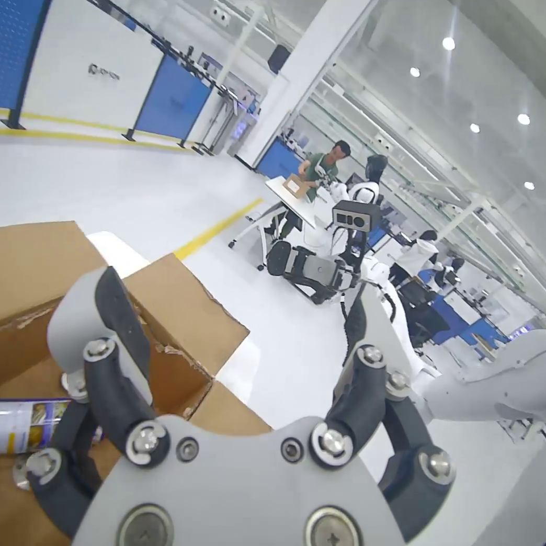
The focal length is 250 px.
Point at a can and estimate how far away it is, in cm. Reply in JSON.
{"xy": [15, 427], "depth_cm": 27.9}
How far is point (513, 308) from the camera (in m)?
4.93
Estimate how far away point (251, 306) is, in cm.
214.0
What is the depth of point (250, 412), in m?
0.37
